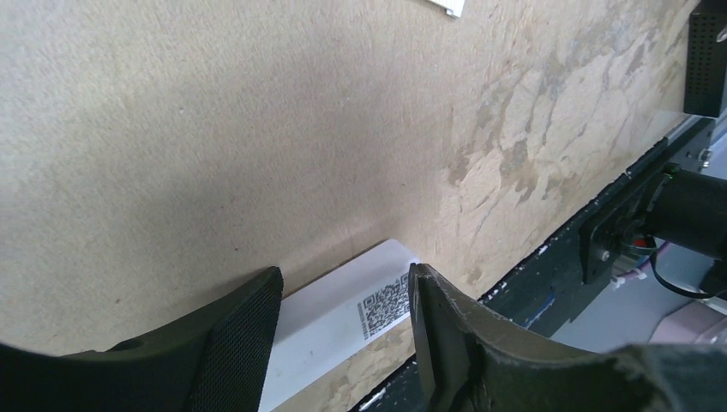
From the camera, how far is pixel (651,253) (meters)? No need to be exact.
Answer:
0.33 m
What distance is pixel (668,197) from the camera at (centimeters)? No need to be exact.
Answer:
30 cm
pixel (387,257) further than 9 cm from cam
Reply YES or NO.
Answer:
YES
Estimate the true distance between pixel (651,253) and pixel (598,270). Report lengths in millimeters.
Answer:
56 mm
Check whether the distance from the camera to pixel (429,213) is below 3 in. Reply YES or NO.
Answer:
NO
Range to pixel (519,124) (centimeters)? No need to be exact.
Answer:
20 cm
